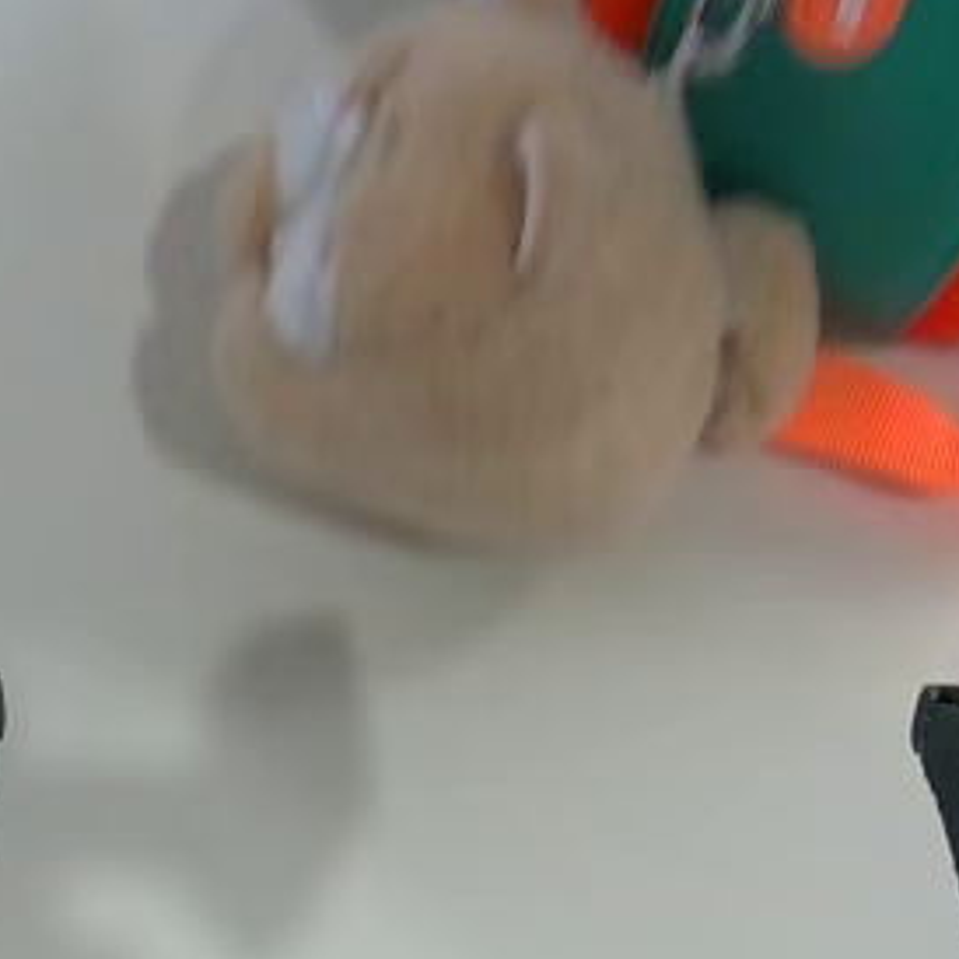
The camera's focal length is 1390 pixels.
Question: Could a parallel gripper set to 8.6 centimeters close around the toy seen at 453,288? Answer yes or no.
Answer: yes

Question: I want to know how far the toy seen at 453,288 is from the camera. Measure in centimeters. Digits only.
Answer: 16.6

